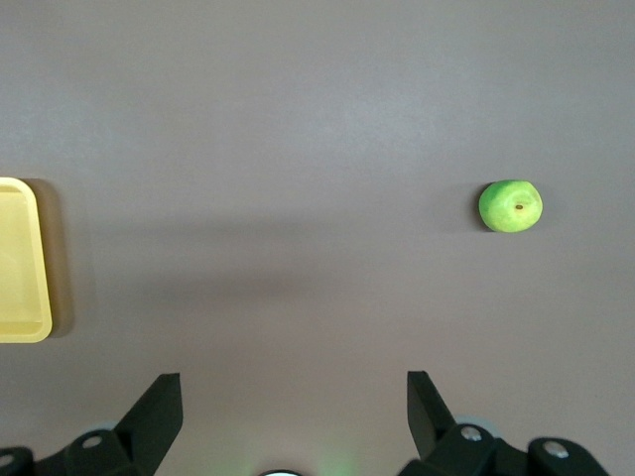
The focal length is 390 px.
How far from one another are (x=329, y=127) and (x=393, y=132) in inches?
3.81

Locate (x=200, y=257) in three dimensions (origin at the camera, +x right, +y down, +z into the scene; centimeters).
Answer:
(-19.2, 2.9, 61.8)

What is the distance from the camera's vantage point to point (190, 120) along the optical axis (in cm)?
58.0

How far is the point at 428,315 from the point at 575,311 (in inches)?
9.72

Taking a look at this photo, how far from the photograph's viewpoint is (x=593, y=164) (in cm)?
58.9

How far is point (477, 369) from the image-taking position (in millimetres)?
652

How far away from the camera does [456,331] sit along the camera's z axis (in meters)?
0.640

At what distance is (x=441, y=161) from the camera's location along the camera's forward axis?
59.0 centimetres

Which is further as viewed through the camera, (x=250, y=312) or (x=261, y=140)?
(x=250, y=312)

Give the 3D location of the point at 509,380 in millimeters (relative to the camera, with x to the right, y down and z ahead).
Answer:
(326, 243, 656)

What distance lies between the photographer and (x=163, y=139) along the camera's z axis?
0.585m

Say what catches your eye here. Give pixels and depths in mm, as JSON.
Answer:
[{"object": "apple", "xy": [511, 205], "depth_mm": 535}]

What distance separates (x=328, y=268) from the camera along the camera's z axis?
2.036ft

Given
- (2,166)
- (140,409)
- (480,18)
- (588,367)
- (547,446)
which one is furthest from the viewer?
(588,367)

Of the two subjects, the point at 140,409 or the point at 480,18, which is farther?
the point at 480,18

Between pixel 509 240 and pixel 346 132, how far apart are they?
12.26 inches

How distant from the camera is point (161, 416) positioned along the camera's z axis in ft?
0.428

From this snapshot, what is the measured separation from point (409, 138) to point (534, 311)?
1.166ft
